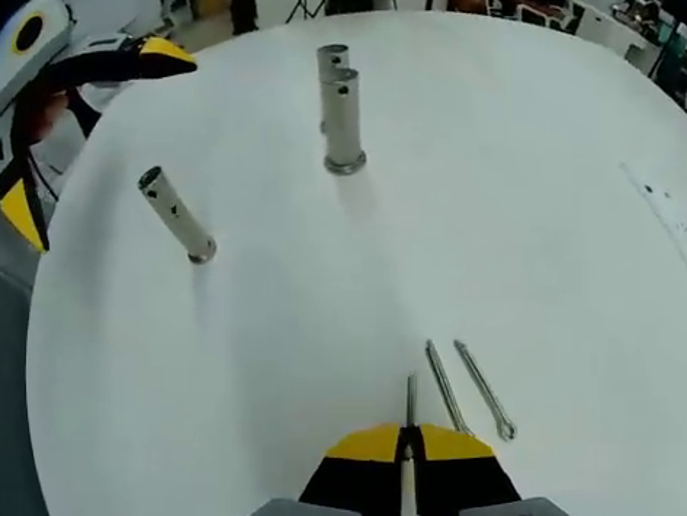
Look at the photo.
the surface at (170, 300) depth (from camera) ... 6.0 inches
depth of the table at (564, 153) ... 7.6 inches
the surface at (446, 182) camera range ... 7.0 inches
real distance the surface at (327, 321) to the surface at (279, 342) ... 1.0 inches
